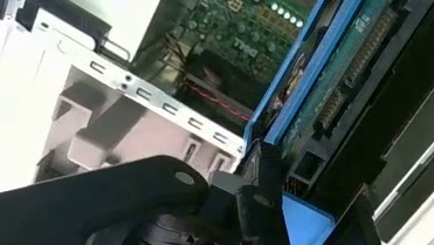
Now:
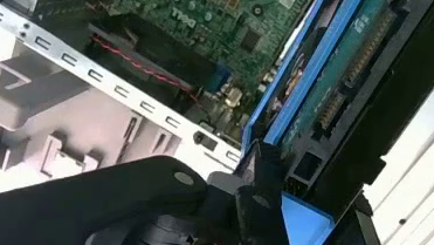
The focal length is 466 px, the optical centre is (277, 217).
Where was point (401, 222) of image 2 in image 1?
out of view
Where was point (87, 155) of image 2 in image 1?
hidden
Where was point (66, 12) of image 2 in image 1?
[149, 54]
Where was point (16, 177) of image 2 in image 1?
hidden
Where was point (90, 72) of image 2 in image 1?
[190, 120]
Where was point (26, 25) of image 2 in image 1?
[127, 76]
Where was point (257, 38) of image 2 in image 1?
hidden
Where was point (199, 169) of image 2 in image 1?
hidden
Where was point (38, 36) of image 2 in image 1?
[138, 87]
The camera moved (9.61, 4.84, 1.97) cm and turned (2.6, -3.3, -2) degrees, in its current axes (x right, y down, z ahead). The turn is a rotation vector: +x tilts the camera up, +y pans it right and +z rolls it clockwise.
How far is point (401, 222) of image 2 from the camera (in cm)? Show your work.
Same point in image 1: out of view, so can't triangulate
Estimated depth ≈ 58.0 cm
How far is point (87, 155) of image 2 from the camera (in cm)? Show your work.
Same point in image 1: hidden, so can't triangulate
Estimated depth ≈ 55.4 cm
